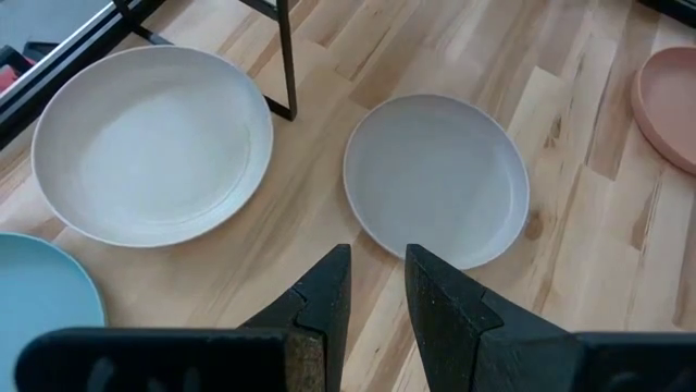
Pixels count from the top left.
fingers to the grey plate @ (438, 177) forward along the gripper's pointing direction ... 25cm
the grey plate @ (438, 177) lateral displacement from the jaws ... right by 8cm
